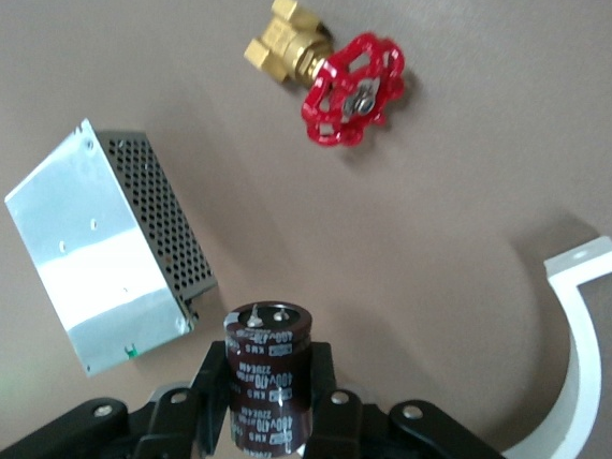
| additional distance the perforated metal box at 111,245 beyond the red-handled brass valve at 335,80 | 75 millimeters |
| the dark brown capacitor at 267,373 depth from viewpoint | 135 millimeters |
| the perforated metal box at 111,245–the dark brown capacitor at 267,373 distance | 143 millimeters |
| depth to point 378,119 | 189 millimeters |
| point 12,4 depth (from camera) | 281 millimeters |
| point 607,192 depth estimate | 171 millimeters |
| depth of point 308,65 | 183 millimeters |
